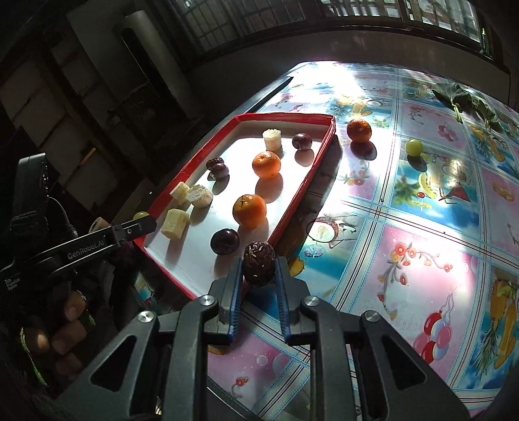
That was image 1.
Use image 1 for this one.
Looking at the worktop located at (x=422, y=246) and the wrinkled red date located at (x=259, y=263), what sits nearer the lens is the wrinkled red date.
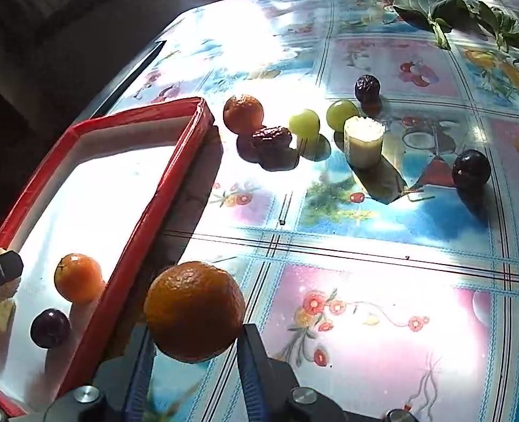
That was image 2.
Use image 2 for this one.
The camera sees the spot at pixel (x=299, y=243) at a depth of 7.7 inches.
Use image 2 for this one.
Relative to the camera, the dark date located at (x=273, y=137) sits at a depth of 9.4 inches.
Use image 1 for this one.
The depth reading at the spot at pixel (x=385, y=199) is 7.2 inches.
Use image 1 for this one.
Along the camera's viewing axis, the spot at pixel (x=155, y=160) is 62.0 inches out.
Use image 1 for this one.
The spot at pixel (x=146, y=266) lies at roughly 9.9 inches from the camera.
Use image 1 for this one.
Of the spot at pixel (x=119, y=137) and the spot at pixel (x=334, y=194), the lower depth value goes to the spot at pixel (x=334, y=194).
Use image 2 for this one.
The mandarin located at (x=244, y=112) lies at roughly 10.1 inches from the camera.
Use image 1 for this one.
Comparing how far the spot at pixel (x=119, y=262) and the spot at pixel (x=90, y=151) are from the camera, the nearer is the spot at pixel (x=119, y=262).
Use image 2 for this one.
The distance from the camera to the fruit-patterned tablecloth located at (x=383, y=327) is 5.9 inches.
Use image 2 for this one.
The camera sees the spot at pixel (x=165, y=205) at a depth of 9.0 inches.
